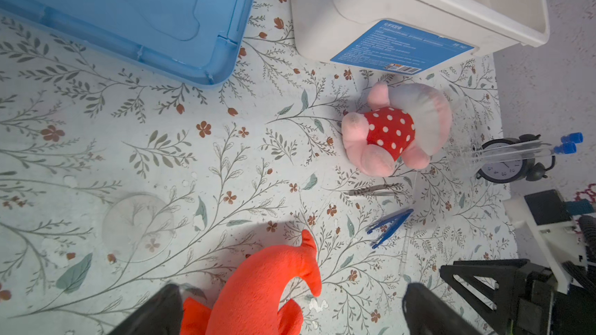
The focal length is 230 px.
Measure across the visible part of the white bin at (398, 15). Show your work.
Real size: about 34.0 cm
Edges: (292, 16), (547, 16)
Size in the image = 547 - 292 = 255 px
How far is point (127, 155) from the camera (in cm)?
23.3
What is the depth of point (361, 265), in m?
0.351
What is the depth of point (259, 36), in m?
0.310
